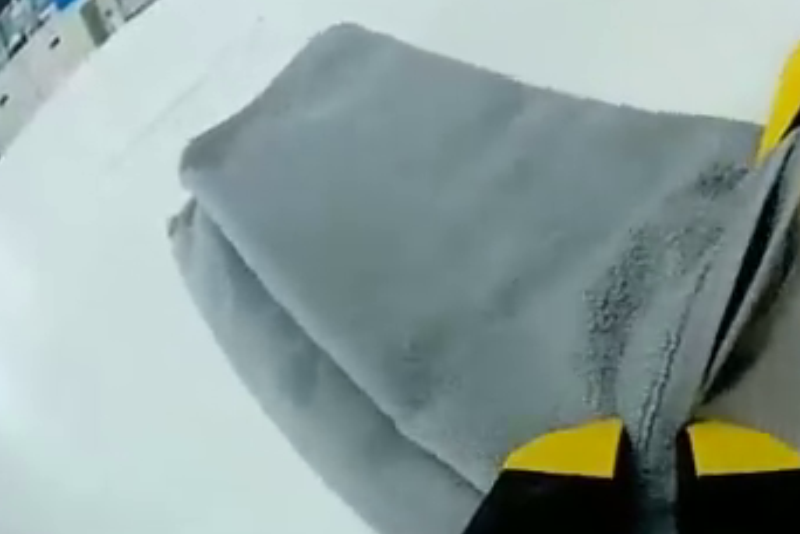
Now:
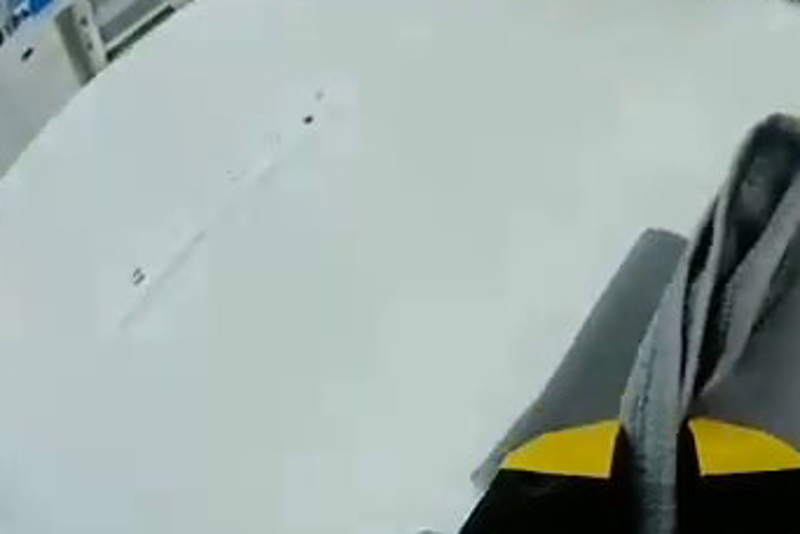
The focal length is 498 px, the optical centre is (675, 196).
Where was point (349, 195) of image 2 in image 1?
[272, 57]
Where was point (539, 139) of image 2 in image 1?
[416, 6]
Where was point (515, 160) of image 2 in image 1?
[392, 20]
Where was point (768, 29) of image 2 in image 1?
out of view
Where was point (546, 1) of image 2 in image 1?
out of view
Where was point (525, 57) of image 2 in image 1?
out of view
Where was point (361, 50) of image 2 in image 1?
out of view
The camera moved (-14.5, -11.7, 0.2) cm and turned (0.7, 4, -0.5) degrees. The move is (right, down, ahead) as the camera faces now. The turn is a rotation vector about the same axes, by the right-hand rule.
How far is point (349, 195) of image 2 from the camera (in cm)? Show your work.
In image 1: (272, 57)
Lens distortion: too large to triangulate
Estimated depth ~ 28.1 cm
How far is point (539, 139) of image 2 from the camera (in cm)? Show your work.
In image 1: (416, 6)
Lens distortion: too large to triangulate
Estimated depth ~ 33.8 cm
